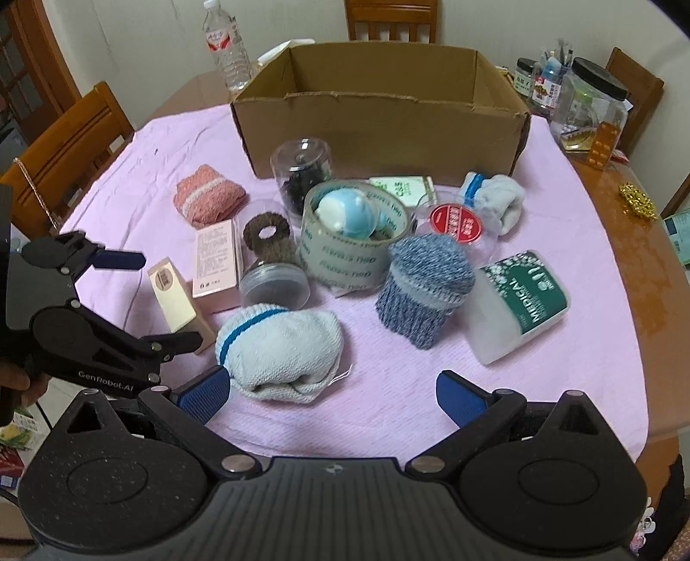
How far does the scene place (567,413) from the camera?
0.068 metres

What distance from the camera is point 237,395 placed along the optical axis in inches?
8.55

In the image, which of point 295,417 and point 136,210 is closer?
point 295,417

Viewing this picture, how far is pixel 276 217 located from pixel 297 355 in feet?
0.409

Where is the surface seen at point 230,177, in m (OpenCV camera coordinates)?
(-0.124, -0.142, 0.357)

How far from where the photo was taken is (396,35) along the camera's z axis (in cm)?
100.3

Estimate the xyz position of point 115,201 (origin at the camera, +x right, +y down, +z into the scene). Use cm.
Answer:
(-31.1, -13.3, 36.9)

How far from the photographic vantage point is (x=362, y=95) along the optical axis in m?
0.240

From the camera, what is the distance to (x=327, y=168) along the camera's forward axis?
26.0 cm

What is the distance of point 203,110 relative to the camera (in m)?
0.489

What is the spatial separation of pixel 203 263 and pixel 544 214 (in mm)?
339

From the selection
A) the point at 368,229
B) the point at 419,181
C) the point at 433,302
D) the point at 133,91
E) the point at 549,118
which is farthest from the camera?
the point at 133,91

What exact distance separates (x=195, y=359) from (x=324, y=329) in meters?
0.111

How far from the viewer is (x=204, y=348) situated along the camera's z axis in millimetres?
238

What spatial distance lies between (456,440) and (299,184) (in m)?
0.240

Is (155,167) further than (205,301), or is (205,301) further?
(155,167)

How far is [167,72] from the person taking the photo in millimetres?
1292
